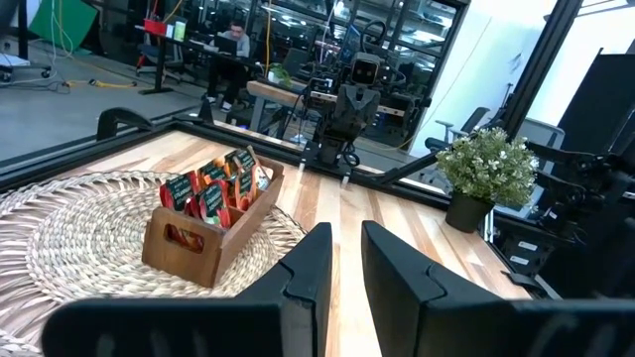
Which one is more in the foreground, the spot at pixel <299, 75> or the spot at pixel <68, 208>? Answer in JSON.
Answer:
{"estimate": "spot at pixel <68, 208>"}
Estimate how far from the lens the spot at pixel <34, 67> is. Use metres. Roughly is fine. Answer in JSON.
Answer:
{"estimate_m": 3.3}
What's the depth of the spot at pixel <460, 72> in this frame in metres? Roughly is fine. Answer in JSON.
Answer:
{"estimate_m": 4.0}
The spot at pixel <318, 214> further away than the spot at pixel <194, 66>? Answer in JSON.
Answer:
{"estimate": false}
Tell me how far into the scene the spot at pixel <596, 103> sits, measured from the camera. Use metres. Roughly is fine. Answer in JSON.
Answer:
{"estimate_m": 2.4}
